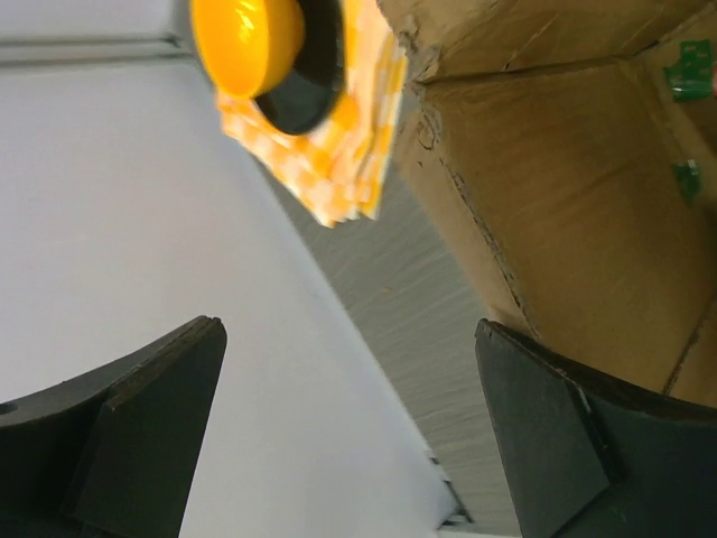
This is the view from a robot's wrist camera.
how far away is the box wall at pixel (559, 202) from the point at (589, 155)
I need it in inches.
It's about 1.4 in.

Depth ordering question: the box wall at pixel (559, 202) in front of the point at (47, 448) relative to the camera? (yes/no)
No.

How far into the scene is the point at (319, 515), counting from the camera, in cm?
It's 46.2 cm away.

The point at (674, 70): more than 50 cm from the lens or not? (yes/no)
No.

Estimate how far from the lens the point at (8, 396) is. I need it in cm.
38.1 cm or so.

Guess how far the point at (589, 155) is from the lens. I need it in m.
0.162 m.

